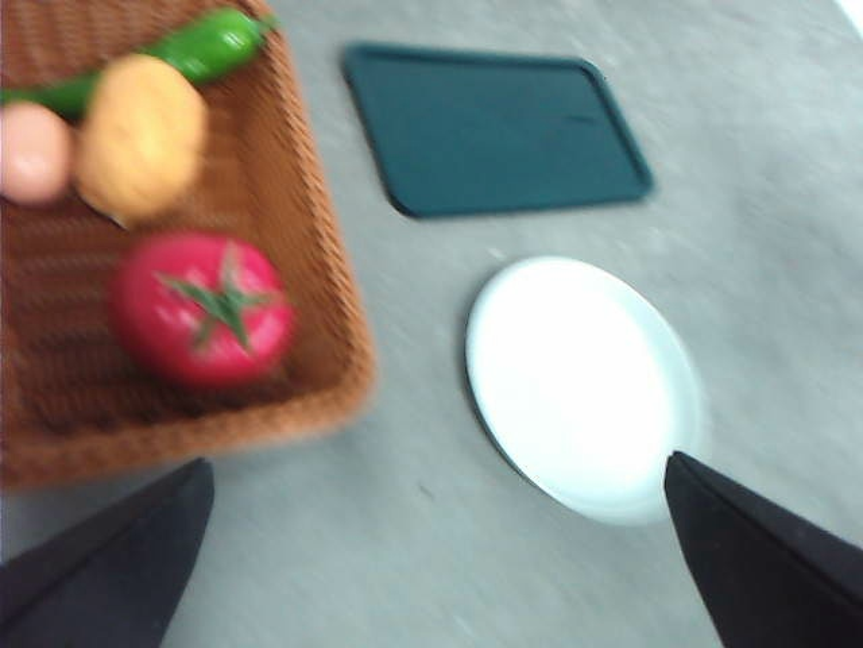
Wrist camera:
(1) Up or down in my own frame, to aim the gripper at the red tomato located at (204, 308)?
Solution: Down
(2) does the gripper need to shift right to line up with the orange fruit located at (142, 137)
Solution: Nope
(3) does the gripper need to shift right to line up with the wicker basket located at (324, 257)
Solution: Nope
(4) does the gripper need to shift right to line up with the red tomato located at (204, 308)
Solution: Nope
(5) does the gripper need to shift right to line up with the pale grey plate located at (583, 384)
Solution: Yep
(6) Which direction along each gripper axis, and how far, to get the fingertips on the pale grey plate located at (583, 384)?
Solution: 4.0 inches to the right, 4.9 inches down, 11.6 inches forward
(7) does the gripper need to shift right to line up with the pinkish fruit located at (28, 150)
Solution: Nope
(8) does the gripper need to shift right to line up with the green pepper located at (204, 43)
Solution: Nope
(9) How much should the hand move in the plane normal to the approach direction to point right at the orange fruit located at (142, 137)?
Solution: 6.1 inches to the left, 2.0 inches up
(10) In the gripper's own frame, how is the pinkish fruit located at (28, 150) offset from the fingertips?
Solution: 8.4 inches to the left, 1.7 inches up, 8.7 inches forward
